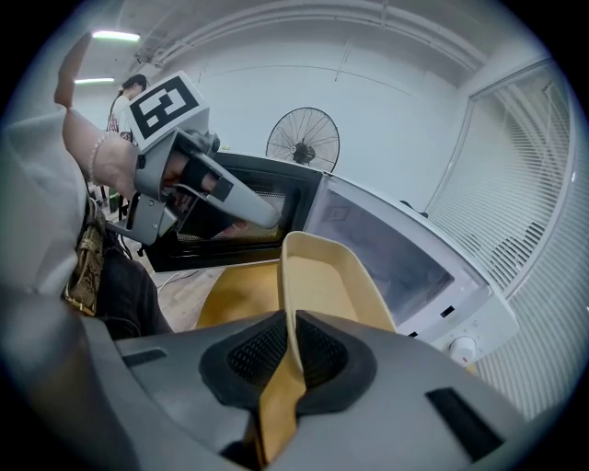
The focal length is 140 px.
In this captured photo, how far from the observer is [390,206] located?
0.190 meters

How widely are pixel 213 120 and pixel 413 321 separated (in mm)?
2951

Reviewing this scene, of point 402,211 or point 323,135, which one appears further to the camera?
point 323,135

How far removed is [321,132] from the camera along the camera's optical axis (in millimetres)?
1157

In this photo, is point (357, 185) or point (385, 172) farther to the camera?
point (385, 172)

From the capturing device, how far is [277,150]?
136.4 centimetres

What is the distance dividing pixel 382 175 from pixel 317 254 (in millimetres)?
1529

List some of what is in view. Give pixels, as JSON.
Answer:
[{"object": "round wire-caged fan", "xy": [303, 139]}]

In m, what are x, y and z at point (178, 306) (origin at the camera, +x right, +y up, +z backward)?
(-0.883, -0.517, -0.806)

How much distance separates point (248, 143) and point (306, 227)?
194.9 cm

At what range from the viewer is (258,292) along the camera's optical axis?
29.0 centimetres

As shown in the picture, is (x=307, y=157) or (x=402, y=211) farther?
(x=307, y=157)

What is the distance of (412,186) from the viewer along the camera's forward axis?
3.599 ft

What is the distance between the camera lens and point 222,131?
5.516 ft

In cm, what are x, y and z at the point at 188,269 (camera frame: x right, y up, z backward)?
(-20.2, -5.8, -22.3)

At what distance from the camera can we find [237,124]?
61.58 inches

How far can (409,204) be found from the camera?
3.665ft

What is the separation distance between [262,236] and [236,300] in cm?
15.0
